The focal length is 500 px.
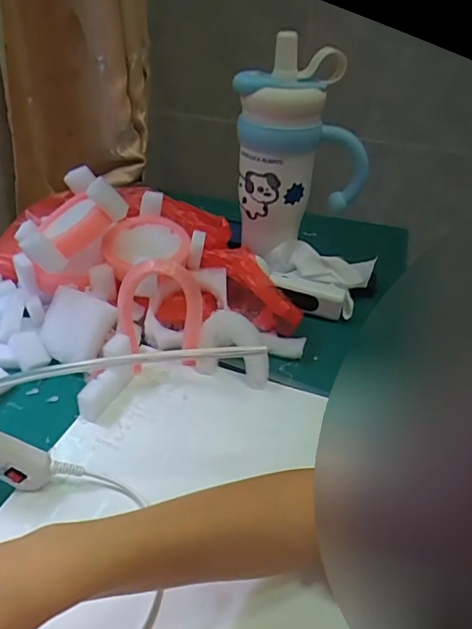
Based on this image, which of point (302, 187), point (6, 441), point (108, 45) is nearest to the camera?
point (6, 441)

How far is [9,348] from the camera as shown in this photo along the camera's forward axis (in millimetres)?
533

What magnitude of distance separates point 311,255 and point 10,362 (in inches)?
15.23

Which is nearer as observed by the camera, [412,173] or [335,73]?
[335,73]

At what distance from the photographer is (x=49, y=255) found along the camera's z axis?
522 millimetres

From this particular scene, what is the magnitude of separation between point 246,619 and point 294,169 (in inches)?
19.16

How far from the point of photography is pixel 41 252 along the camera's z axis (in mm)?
520

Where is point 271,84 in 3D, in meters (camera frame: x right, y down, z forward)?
(0.040, -0.258, 0.566)

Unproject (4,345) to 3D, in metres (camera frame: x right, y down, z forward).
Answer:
(-0.246, 0.033, 0.537)

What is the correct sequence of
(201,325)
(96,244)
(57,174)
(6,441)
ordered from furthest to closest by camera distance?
1. (57,174)
2. (96,244)
3. (201,325)
4. (6,441)

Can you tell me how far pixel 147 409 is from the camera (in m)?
0.483

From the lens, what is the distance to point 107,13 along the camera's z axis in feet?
2.462

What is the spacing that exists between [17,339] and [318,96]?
434 mm

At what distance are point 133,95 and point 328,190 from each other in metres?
0.378

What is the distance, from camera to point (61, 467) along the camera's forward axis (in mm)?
401

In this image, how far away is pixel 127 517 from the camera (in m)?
0.263

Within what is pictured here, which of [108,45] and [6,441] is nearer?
[6,441]

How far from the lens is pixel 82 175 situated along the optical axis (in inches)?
22.36

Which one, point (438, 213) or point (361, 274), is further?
point (438, 213)

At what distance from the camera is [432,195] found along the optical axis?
4.043ft

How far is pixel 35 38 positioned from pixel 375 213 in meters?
0.813

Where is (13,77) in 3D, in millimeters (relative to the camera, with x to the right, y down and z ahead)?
(-382, -408, 868)

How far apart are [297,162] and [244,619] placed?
49.0cm
